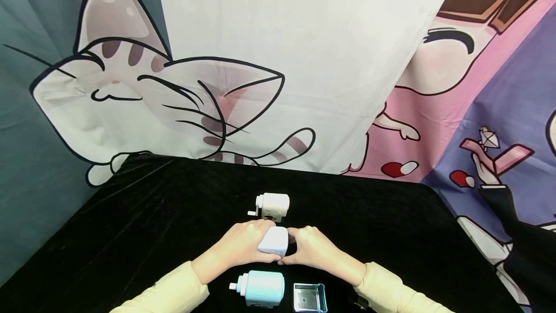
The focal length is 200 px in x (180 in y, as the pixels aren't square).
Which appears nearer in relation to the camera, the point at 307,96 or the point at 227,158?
the point at 307,96

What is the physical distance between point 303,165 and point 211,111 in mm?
336

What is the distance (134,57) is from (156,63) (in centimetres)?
6.0

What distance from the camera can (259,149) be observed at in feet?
2.034

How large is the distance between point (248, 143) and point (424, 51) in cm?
47.4

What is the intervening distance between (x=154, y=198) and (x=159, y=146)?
0.201 m

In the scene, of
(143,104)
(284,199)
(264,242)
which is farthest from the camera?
(143,104)

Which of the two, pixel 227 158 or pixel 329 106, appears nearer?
pixel 329 106

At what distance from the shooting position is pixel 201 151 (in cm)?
64.0

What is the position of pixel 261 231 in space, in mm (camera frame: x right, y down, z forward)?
(-34, 162, 398)

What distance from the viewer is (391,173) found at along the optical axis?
67.4 centimetres

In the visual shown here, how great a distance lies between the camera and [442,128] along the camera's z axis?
19.65 inches

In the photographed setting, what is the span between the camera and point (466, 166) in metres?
0.561

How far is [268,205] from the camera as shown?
0.472m

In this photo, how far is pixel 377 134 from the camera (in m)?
0.571

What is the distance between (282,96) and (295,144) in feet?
0.538

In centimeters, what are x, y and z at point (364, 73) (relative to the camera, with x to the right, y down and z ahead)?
(18.6, -20.2, 44.2)

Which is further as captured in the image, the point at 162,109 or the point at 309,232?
the point at 162,109

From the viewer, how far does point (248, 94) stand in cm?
49.2

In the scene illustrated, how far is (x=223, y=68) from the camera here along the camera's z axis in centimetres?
45.2

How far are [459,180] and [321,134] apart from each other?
1.415ft

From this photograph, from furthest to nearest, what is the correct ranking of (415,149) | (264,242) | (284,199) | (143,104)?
1. (415,149)
2. (143,104)
3. (284,199)
4. (264,242)

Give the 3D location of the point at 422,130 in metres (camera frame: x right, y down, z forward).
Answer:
(0.387, -0.080, 0.548)
